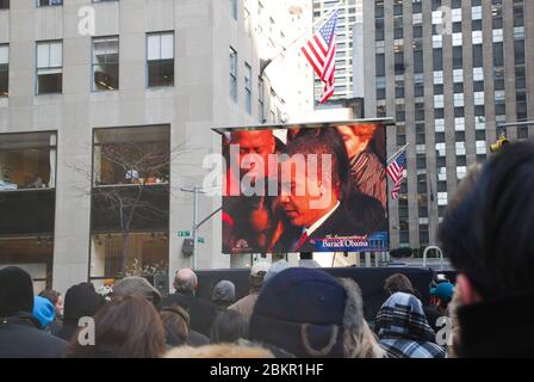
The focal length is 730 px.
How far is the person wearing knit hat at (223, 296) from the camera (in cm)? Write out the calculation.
Opposite edges: (223, 279), (223, 309)
Physical size ≈ 32.7 cm
Size in the image = 309 − 279 = 30 px
Depth = focal length × physical size / size in the image = 730 × 32.7 / 30 = 795.7 cm
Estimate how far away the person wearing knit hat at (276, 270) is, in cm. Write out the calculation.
Opposite edges: (263, 280), (289, 263)
Physical size ≈ 27.9 cm
Size in the image = √((289 − 263)² + (280 − 263)²) = 31 px
Depth = focal length × physical size / size in the image = 730 × 27.9 / 31 = 657.0 cm
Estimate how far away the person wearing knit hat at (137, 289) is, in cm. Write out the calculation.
Opposite edges: (112, 287), (161, 297)
Physical size ≈ 41.3 cm
Size in the image = √((161 − 112)² + (297 − 287)²) = 50 px
Depth = focal length × physical size / size in the image = 730 × 41.3 / 50 = 603.0 cm
